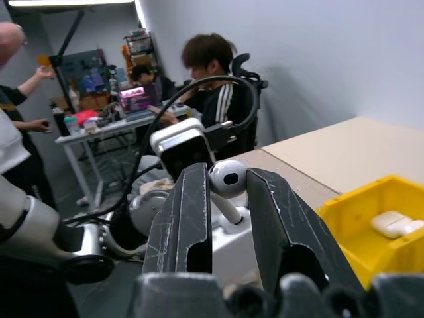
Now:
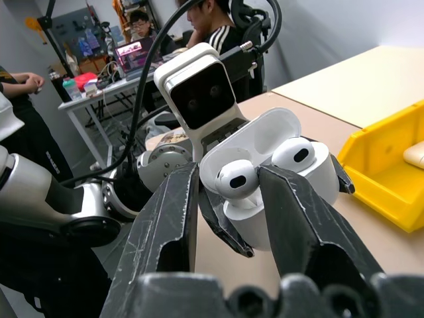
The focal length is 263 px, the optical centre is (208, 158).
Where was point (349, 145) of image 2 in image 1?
[323, 211]
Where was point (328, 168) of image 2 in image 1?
hidden
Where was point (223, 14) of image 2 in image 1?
[224, 73]
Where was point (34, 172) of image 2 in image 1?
[47, 215]
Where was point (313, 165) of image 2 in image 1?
hidden
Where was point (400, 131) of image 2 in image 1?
[367, 202]
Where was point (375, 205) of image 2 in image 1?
hidden
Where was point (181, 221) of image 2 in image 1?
on the gripper
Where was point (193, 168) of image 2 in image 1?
on the gripper
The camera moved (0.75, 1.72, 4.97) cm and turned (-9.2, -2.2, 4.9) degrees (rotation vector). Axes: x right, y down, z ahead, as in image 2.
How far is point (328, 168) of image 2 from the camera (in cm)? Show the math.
In image 1: hidden, so can't triangulate
Depth by eye ≈ 12.1 cm
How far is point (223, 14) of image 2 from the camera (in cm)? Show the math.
In image 1: (224, 73)
Lens distortion: small
With the camera's turn undone = (224, 73) rotated by (9.2, 2.2, -4.9) degrees = (226, 21)
Parallax in y = 21 - 14 = 7 px, too small to triangulate
Depth by eye ≈ 109.7 cm
